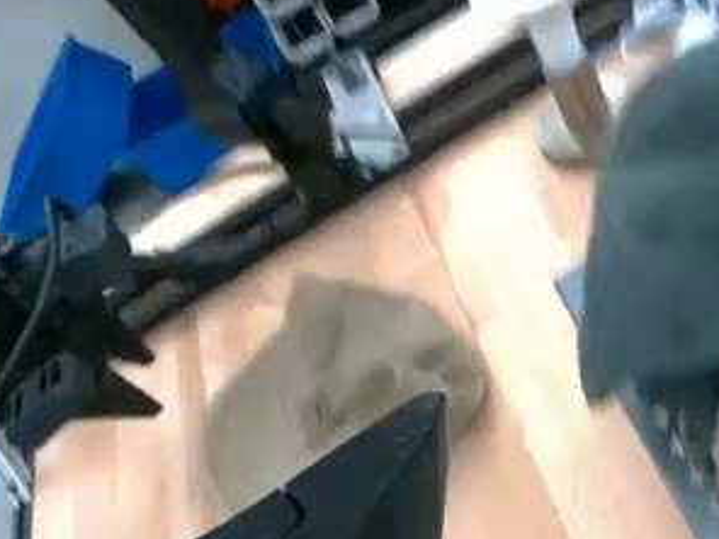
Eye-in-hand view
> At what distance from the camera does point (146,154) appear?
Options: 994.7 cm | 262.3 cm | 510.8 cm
262.3 cm
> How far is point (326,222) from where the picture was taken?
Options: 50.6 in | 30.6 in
30.6 in
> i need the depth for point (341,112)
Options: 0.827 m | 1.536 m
0.827 m
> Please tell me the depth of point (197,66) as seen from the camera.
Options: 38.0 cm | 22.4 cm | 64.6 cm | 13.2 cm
64.6 cm
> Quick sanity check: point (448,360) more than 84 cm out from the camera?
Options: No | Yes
No
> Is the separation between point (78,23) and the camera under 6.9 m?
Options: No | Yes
Yes
